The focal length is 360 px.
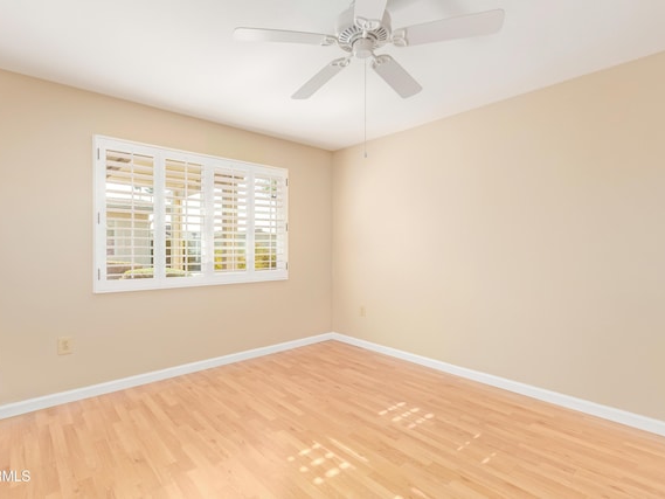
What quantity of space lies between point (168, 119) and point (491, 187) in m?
2.96

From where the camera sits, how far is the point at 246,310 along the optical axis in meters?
3.77

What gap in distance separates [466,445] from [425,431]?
0.84ft

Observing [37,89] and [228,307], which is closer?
[37,89]

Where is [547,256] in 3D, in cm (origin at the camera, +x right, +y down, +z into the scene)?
(168, 6, 285)

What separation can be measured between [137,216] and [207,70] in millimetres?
1349

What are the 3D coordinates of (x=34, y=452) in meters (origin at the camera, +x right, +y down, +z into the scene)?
(-1.74, 1.19, 2.01)

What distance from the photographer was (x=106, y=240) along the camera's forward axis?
2.83 metres

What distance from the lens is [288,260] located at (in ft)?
13.6

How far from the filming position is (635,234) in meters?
2.46

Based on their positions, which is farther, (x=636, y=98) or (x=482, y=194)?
(x=482, y=194)

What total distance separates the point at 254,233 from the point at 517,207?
8.29 feet

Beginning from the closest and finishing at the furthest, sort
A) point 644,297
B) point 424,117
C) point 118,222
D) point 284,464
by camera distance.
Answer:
point 284,464 → point 644,297 → point 118,222 → point 424,117

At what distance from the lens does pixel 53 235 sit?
261 centimetres

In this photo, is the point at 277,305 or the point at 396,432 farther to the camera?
the point at 277,305

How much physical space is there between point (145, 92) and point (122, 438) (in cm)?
253

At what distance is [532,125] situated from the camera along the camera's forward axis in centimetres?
291

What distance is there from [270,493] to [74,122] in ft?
9.64

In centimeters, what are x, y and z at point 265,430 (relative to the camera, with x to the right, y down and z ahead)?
(-44, 119, 232)

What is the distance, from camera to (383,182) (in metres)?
4.02

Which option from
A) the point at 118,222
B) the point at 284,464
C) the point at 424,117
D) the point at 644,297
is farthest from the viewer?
the point at 424,117

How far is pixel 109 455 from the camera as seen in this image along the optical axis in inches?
79.0

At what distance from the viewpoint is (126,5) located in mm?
1806
